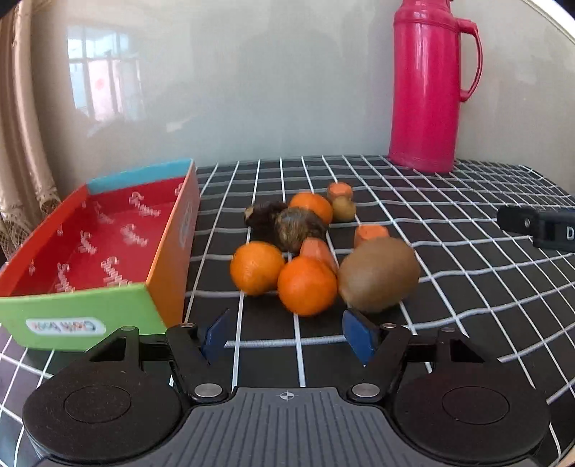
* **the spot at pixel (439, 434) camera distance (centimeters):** 4.0
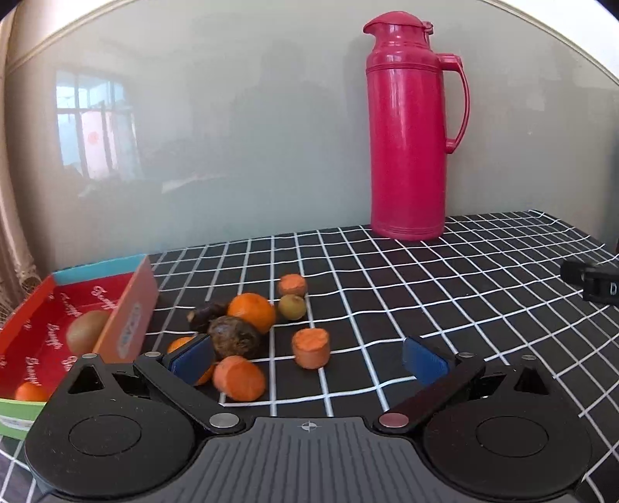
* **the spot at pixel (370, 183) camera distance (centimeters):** 51.7
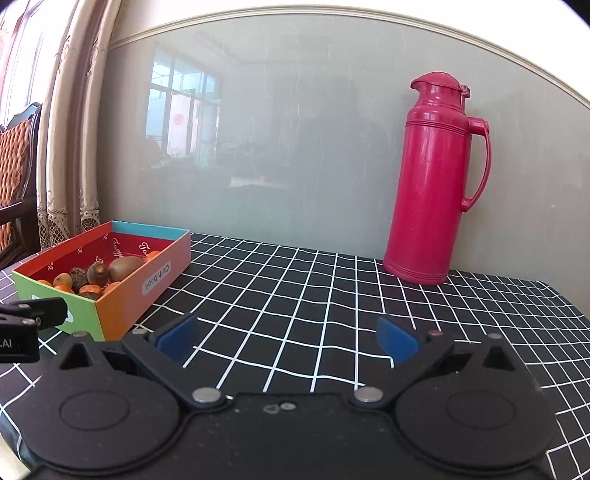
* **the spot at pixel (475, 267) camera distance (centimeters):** 52.7
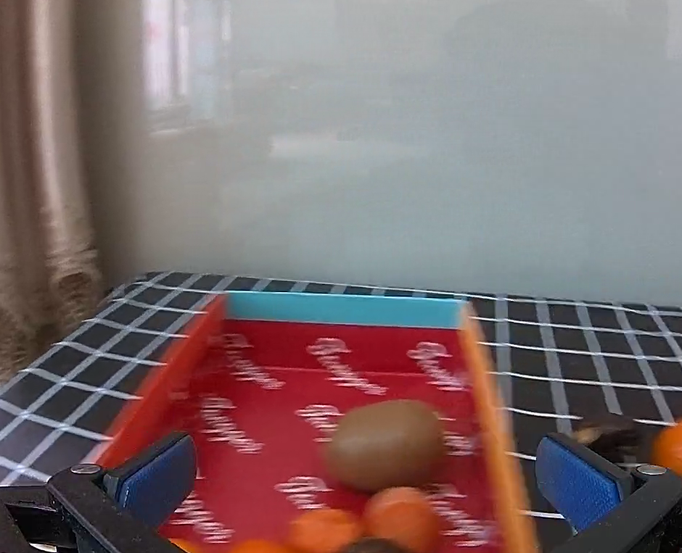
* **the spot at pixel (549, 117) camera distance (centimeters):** 48.4
